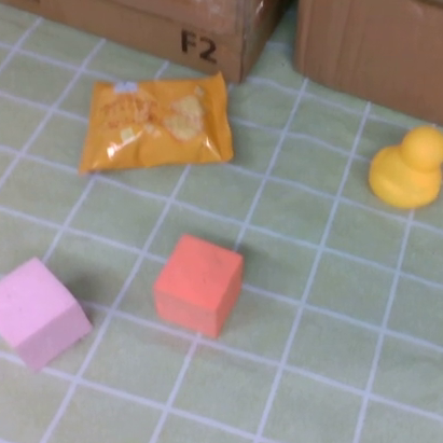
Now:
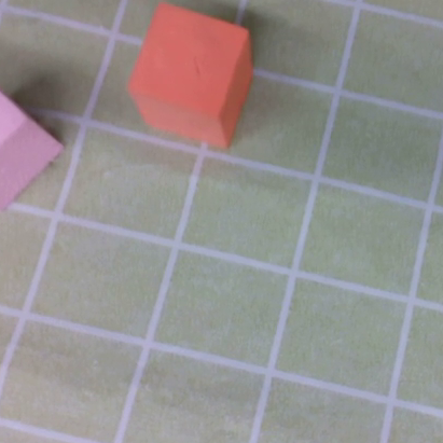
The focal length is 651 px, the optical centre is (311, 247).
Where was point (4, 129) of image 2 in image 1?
[58, 308]
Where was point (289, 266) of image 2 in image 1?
[254, 433]
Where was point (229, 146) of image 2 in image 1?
[217, 336]
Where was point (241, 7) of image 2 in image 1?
[238, 242]
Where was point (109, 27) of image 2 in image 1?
[140, 248]
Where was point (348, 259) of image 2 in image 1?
[301, 430]
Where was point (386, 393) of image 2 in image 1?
out of view
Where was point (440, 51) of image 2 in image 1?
[378, 283]
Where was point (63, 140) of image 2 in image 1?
[93, 323]
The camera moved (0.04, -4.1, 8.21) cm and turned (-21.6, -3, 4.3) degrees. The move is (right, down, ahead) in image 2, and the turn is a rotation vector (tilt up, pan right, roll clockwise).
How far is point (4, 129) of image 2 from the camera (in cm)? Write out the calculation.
Same point in image 1: (58, 308)
Lens distortion: too large to triangulate
Estimated depth ≈ 22.7 cm
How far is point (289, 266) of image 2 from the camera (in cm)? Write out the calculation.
Same point in image 1: (254, 433)
Lens distortion: small
With the camera's turn undone = (254, 433) rotated by (21.6, 3, -4.3) degrees = (294, 185)
Parallax in y = 185 − 266 = -81 px
Pixels from centre = 185 − 247 = -62 px
Depth = (focal length × move down − pixels from centre × move ahead) / parallax = (651 × (-4.1) − (-62) × 8.21) / (-81) = (-2669.1 − (-509.02)) / (-81) = -2160.08 / (-81) = 26.7 cm
